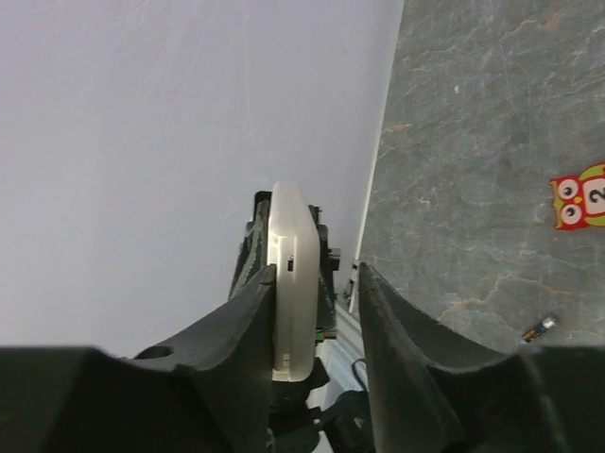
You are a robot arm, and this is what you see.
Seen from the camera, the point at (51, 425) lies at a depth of 32 millimeters.
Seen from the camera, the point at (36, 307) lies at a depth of 588 millimeters.
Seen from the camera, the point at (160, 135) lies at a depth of 595 millimeters.
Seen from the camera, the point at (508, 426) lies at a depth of 39 millimeters.
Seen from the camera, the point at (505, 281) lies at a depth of 429 millimeters.
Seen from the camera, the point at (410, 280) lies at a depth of 570 millimeters.
